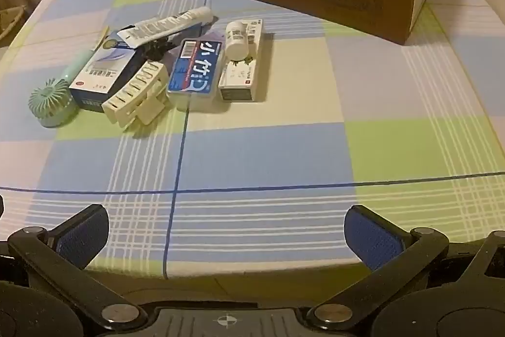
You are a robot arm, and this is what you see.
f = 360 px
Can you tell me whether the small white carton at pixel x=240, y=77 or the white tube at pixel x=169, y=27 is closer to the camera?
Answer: The small white carton is closest.
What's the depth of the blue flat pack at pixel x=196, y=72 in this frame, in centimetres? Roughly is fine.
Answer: Its depth is about 40 centimetres.
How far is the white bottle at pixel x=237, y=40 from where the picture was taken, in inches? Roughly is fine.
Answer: 16 inches.
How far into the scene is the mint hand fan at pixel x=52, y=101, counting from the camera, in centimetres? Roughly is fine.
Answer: Depth: 43 centimetres.
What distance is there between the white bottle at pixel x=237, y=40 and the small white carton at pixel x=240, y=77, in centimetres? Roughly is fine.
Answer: The distance is about 4 centimetres.
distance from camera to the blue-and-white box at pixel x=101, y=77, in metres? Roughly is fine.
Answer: 0.43 metres or so.
